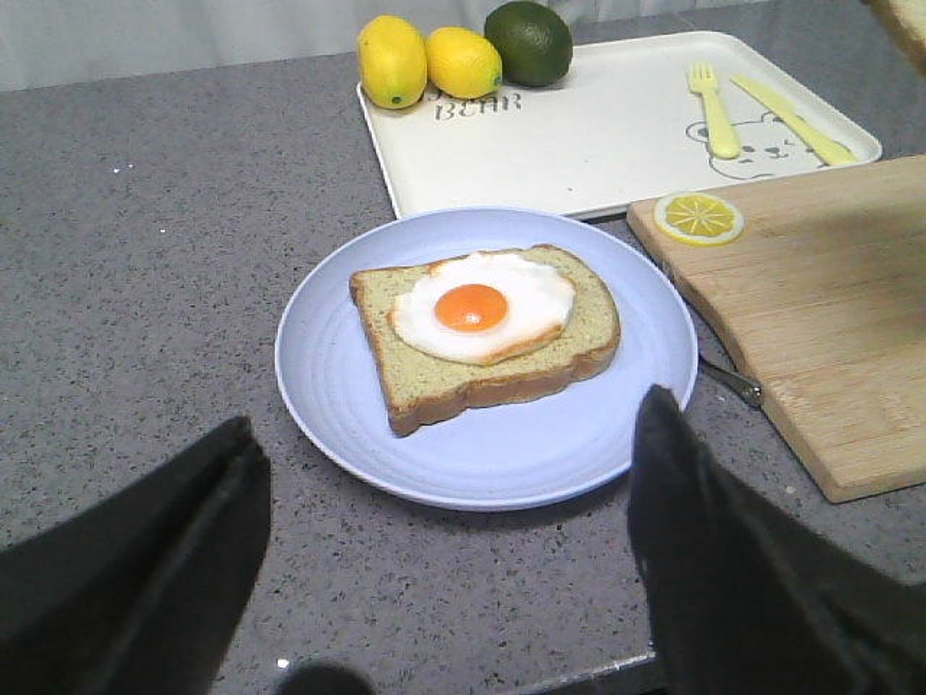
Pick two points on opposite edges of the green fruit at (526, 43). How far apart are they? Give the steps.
Real span ≈ 6.3 cm
Endpoints: (501, 56), (566, 25)
Span in the image = √((566 - 501)² + (56 - 25)²) = 72 px
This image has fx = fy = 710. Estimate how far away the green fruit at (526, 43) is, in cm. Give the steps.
Distance from the camera = focal length × real span / span in the image = 710 × 6.3 / 72 = 62.1 cm
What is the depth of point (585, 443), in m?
0.360
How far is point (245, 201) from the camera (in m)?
0.536
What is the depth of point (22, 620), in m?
0.062
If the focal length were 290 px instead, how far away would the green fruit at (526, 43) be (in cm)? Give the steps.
Distance from the camera = focal length × real span / span in the image = 290 × 6.3 / 72 = 25.4 cm
